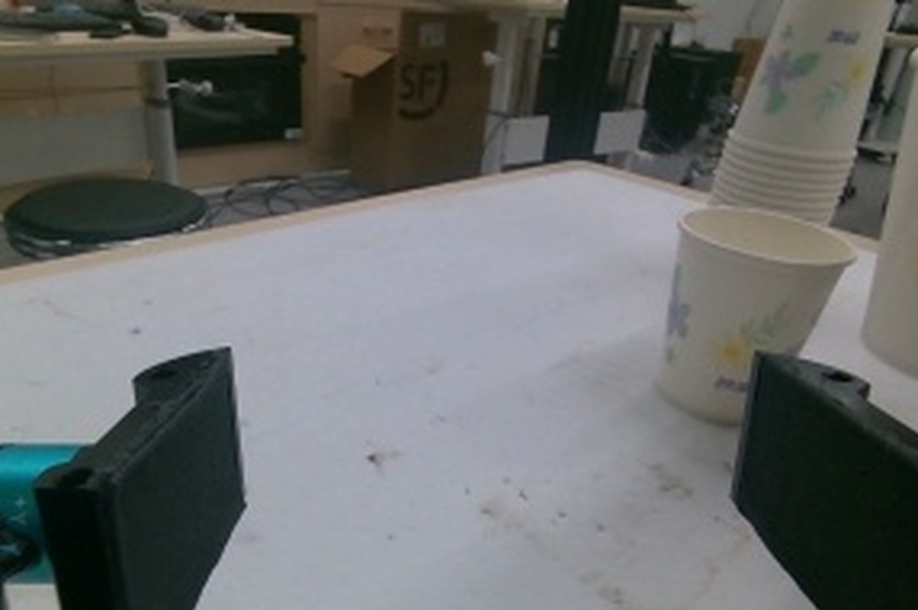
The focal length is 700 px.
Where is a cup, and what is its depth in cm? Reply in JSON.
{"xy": [765, 261], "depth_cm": 26.7}
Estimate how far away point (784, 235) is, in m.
0.32
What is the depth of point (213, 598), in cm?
20.8
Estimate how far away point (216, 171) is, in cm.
265.7
